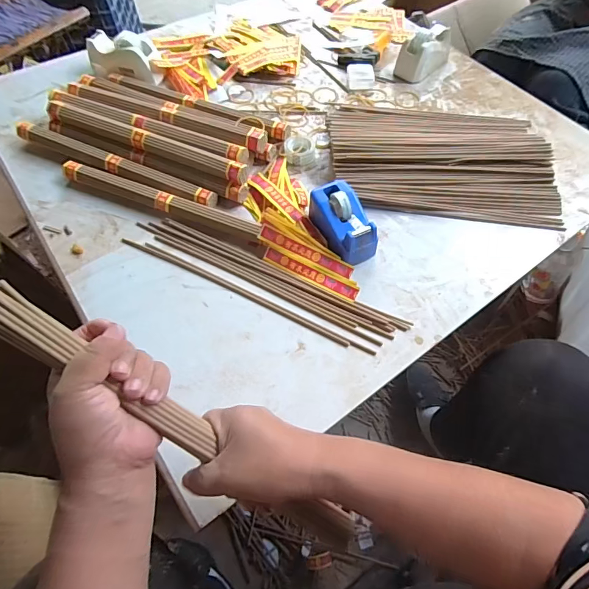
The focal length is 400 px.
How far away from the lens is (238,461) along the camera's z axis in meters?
0.283

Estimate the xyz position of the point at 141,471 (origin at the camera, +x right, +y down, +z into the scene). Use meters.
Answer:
(-0.108, 0.125, 0.294)

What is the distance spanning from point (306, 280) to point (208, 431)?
23.3cm

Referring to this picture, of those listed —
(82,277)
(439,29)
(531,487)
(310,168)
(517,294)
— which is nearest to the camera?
(531,487)

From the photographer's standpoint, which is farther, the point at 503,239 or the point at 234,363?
the point at 503,239

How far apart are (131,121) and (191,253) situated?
8.90 inches

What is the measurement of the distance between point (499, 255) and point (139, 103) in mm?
560

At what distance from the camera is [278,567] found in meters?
0.702

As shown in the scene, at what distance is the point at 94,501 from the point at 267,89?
64.7 centimetres

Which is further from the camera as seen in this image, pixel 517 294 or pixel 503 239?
pixel 517 294

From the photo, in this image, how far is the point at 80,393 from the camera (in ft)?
0.886

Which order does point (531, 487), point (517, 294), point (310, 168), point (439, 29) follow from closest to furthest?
point (531, 487), point (310, 168), point (439, 29), point (517, 294)

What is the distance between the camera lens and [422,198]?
55.2 cm

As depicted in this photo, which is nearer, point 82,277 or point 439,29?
point 82,277

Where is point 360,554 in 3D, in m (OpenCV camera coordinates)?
(0.118, 0.461, 0.705)

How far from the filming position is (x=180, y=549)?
698 millimetres

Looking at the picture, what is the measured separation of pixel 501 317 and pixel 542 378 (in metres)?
0.540

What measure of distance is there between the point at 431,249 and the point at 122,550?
44.4 centimetres

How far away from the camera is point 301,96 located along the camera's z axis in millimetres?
680

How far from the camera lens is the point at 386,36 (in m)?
0.752

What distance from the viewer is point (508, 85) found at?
0.696 metres

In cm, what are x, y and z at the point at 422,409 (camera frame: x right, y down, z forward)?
(25.3, 22.5, 77.1)

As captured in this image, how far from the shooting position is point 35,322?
0.286 meters
